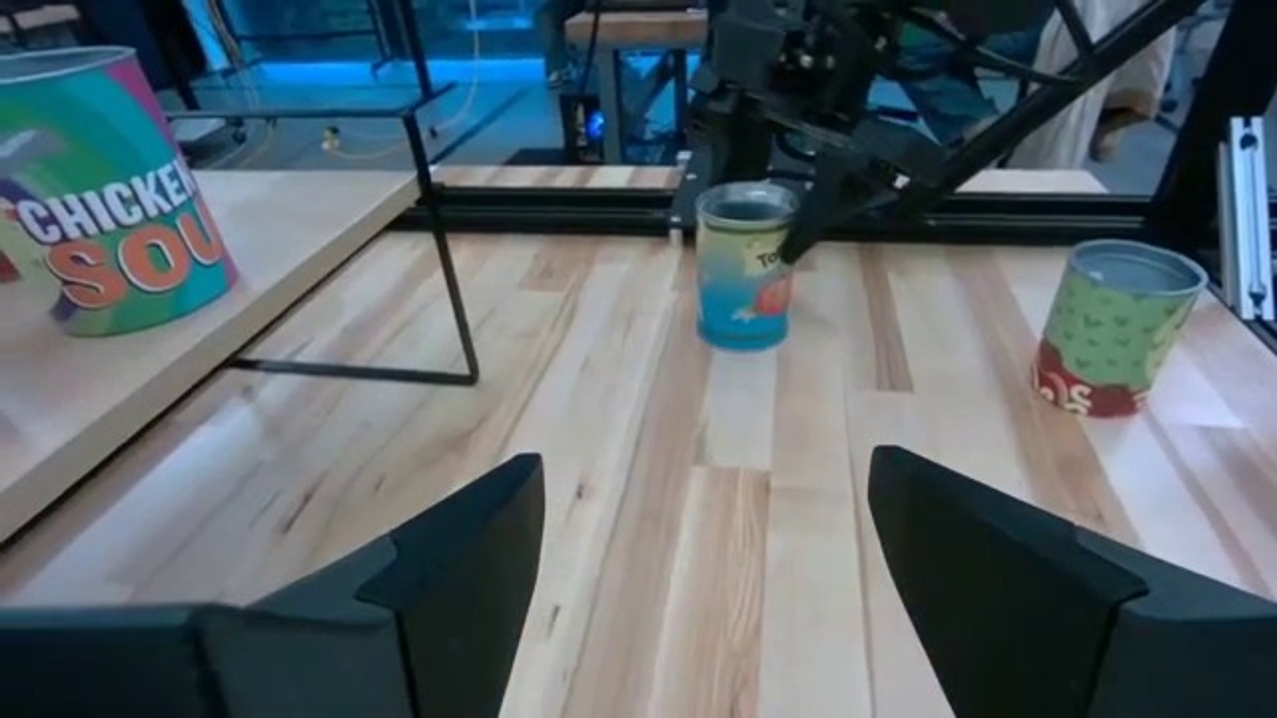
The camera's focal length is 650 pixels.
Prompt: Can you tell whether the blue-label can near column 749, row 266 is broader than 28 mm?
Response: yes

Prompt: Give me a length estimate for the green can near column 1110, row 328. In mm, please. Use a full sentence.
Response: End to end, the green can near column 1110, row 328 spans about 108 mm.

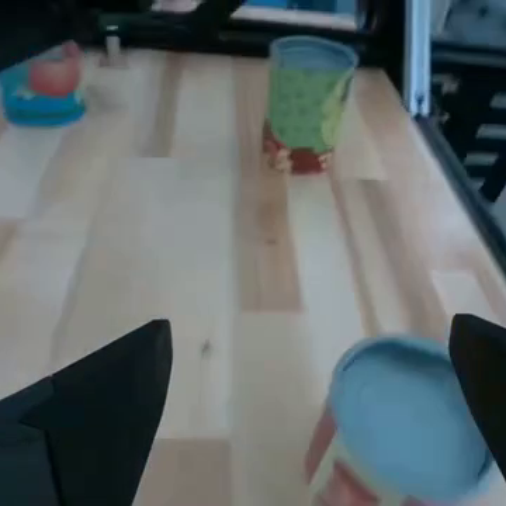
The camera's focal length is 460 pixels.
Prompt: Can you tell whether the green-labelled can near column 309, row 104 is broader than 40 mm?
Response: yes

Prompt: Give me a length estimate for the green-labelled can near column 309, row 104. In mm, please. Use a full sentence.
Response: End to end, the green-labelled can near column 309, row 104 spans about 105 mm.

